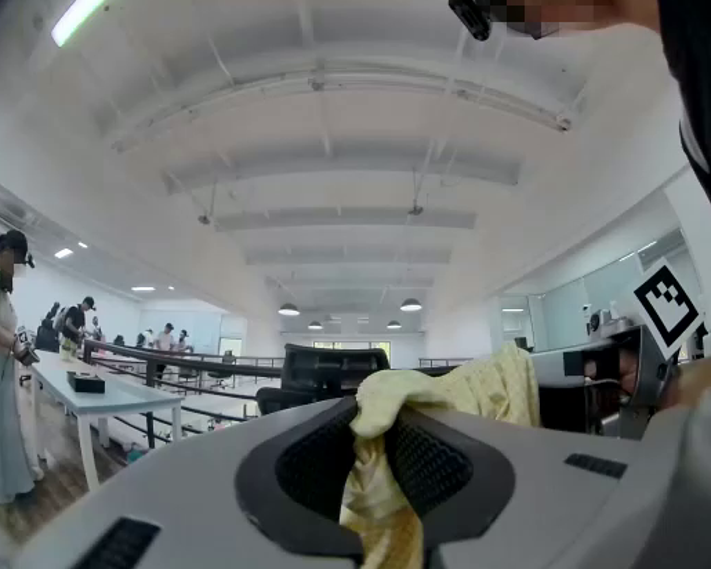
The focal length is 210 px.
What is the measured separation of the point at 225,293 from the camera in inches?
197.73

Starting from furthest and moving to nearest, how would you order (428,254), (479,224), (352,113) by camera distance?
(428,254)
(479,224)
(352,113)

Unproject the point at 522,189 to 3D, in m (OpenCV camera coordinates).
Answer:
(2.717, -1.600, 2.680)

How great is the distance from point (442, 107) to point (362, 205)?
228.5 centimetres

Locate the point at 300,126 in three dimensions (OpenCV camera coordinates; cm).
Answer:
(-74.1, -206.2, 233.7)

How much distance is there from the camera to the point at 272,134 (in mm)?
2419

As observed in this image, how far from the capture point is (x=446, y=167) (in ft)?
9.146

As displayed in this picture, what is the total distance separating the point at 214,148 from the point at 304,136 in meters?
1.379

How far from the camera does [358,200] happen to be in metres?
3.861

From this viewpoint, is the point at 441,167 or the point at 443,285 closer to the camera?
the point at 441,167

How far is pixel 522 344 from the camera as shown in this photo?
9.143 feet

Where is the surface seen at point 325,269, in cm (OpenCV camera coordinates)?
(-90.9, -43.6, 620.7)

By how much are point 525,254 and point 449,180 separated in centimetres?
175.0

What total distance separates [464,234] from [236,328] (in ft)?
22.729

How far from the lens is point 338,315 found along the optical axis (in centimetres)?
727.0

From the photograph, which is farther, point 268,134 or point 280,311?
point 280,311

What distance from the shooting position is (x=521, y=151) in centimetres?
226.1

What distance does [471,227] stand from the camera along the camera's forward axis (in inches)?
161.60

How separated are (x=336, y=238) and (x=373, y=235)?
0.906m

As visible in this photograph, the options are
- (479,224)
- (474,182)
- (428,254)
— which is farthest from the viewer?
(428,254)

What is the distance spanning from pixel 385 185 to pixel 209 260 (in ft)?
13.762

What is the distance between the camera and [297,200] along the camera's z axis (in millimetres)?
3865

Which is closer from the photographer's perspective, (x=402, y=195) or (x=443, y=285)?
(x=402, y=195)
